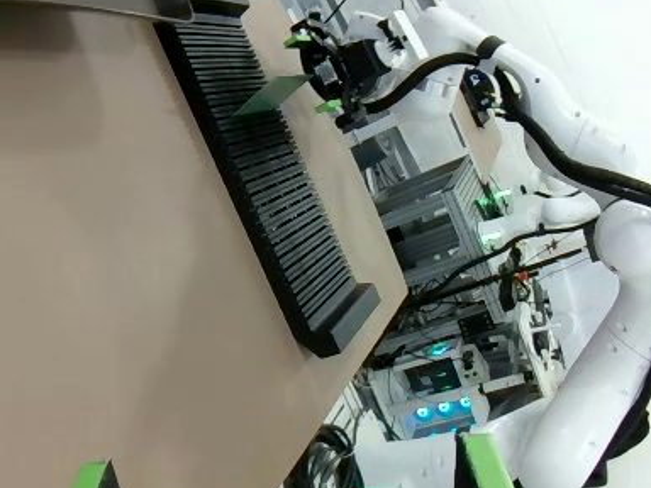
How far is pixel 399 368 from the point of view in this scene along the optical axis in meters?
2.987

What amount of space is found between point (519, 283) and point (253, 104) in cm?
222.3

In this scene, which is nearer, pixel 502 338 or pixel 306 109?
pixel 306 109

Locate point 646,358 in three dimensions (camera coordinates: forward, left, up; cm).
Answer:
(79.4, -46.6, -15.5)

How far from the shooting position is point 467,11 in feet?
12.791

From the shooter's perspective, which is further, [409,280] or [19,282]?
[409,280]

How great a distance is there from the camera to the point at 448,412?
115.75 inches

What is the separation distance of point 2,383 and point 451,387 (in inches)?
108.71

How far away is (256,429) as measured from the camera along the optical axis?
0.597 meters

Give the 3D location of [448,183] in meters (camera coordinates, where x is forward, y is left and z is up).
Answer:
(2.683, -0.545, 0.269)

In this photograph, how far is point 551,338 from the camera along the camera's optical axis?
9.191 ft

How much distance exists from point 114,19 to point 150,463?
0.457 meters

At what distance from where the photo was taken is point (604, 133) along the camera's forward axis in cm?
77.9

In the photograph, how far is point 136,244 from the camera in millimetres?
530

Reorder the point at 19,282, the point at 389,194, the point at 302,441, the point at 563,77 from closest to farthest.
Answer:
the point at 19,282
the point at 302,441
the point at 389,194
the point at 563,77

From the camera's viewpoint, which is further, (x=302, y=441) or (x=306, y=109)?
(x=306, y=109)

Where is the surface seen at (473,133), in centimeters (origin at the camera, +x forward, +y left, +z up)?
(251.5, -62.6, 46.9)

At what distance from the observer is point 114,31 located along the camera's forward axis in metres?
0.601

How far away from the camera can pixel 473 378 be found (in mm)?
2853

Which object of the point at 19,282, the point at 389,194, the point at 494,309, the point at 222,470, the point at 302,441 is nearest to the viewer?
the point at 19,282

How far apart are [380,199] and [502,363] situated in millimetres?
979

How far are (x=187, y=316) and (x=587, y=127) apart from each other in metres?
0.583

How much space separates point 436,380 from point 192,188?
8.282 feet
